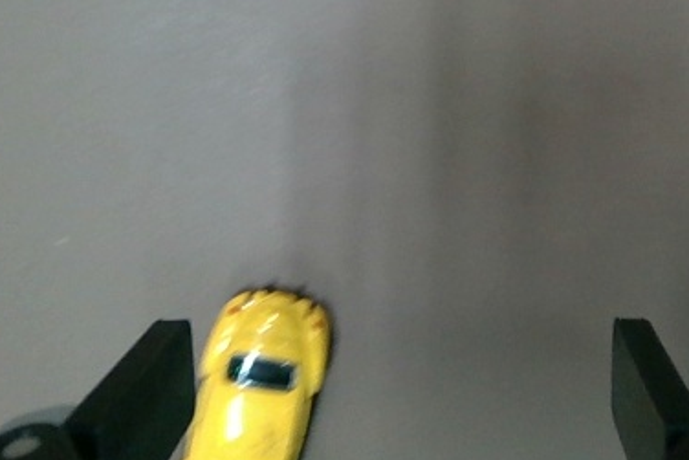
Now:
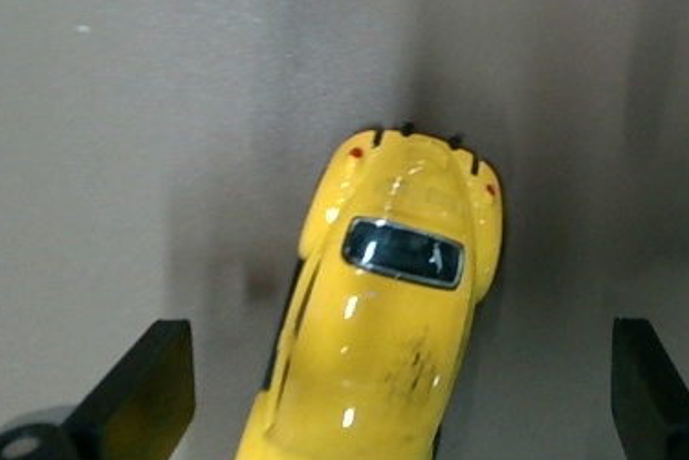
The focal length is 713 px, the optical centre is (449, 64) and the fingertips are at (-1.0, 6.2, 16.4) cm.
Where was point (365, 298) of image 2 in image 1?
[238, 402]
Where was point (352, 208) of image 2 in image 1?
[231, 347]
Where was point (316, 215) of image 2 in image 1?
[210, 348]
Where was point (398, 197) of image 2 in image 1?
[258, 337]
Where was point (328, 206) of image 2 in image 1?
[218, 343]
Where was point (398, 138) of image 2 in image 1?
[263, 296]
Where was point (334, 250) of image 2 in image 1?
[220, 374]
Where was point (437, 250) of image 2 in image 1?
[282, 363]
